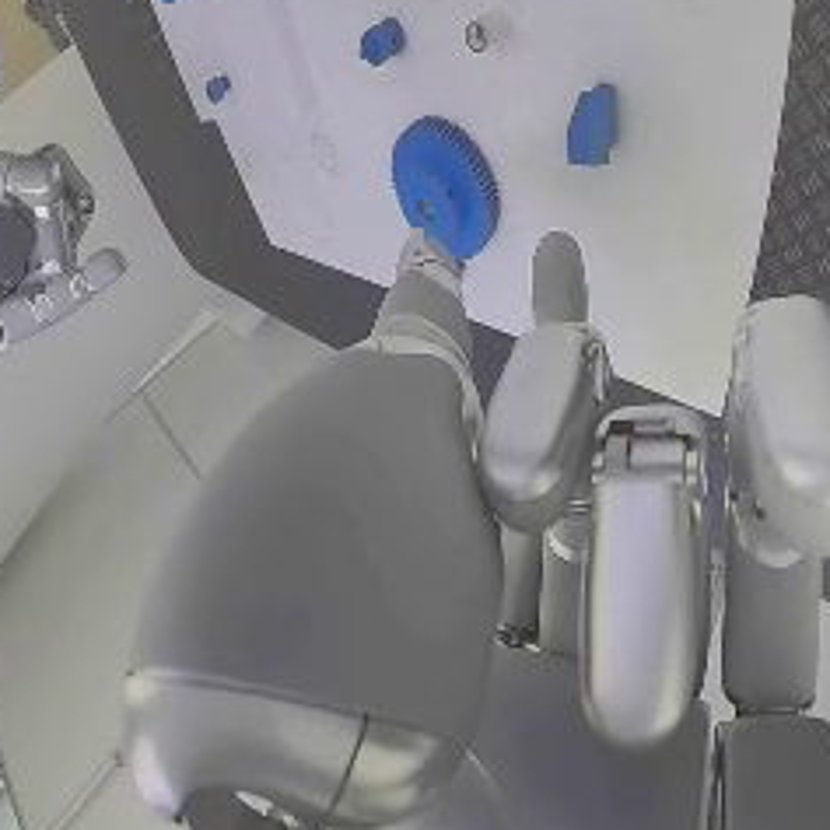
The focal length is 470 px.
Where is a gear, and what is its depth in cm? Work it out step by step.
Location: (443, 180)
Opposite edges: (397, 138), (491, 232)
Size in pixels = √((491 − 397)² + (232 − 138)²) = 133 px
Actual size ≈ 5.9 cm
Depth = focal length × actual size / size in pixels = 470 × 5.9 / 133 = 20.8 cm
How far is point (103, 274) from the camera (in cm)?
20.8
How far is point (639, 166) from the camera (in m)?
0.165
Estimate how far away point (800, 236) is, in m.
0.143
